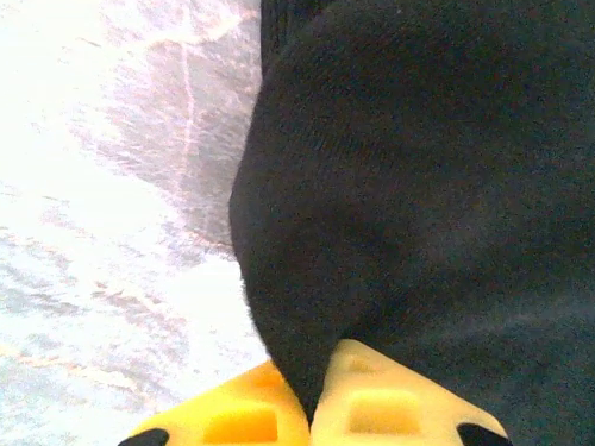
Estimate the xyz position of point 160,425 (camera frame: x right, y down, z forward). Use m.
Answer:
(-0.019, 0.029, 0.068)

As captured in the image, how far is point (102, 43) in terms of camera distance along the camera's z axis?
9.0 centimetres

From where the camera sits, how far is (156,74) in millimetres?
93

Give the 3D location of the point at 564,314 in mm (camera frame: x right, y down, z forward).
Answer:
(63, 22, 110)

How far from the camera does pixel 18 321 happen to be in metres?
0.118

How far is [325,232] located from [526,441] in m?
0.085

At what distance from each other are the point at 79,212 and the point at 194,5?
2.05 inches

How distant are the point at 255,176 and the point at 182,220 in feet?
0.067

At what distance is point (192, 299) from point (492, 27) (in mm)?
88

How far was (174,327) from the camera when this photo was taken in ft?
0.384

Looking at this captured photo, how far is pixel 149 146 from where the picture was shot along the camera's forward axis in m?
0.099

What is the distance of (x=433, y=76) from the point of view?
9.1 centimetres

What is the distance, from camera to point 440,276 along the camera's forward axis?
4.19 inches

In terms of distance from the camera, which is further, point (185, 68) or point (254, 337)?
point (254, 337)

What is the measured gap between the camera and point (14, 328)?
11.8 cm

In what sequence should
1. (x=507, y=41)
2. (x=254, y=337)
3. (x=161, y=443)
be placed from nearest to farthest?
(x=161, y=443) < (x=507, y=41) < (x=254, y=337)

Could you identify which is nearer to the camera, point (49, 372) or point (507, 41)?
point (507, 41)

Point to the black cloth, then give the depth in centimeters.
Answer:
(468, 151), 9.9 centimeters
